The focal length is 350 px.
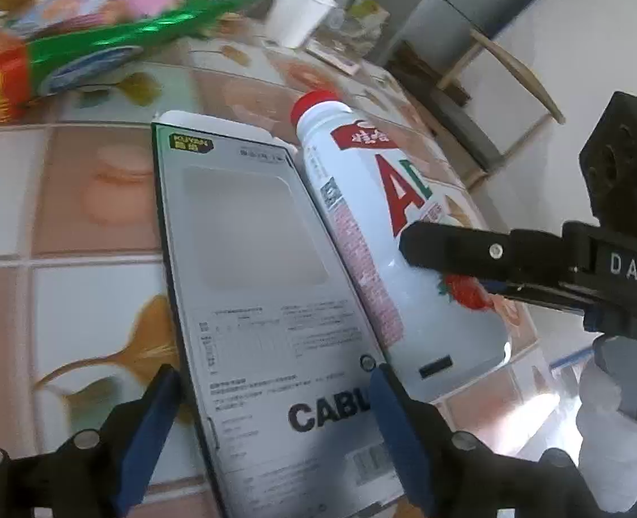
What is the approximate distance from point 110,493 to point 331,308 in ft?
0.362

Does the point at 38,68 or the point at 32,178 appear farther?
the point at 32,178

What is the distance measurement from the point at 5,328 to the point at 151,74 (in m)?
0.215

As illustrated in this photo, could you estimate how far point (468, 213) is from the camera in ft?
1.200

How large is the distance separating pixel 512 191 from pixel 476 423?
4.565ft

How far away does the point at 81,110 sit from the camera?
166 mm

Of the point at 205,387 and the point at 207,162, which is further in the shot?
the point at 207,162

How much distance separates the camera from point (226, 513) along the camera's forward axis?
82 mm

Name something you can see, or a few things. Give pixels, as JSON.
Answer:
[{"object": "matt grey cardboard cable box", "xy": [265, 314]}]

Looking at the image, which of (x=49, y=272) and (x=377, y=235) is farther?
(x=377, y=235)

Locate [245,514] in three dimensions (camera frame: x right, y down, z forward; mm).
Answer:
(-20, 79, 84)

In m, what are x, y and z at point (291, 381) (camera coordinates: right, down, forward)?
(-0.009, 0.043, 0.118)

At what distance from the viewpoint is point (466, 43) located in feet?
5.027

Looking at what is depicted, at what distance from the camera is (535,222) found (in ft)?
3.978

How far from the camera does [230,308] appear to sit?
0.122 meters

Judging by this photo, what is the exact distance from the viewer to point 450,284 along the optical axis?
13.5cm

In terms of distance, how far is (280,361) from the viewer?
12.0 cm

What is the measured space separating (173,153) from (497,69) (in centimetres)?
178.9
